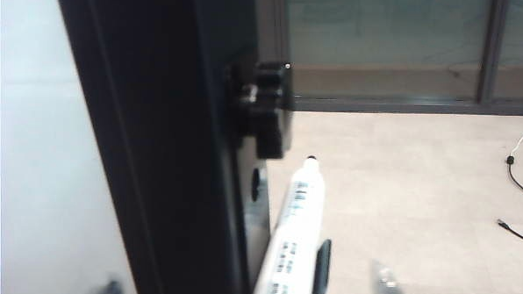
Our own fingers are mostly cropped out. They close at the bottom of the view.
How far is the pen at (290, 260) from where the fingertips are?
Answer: 0.015 metres
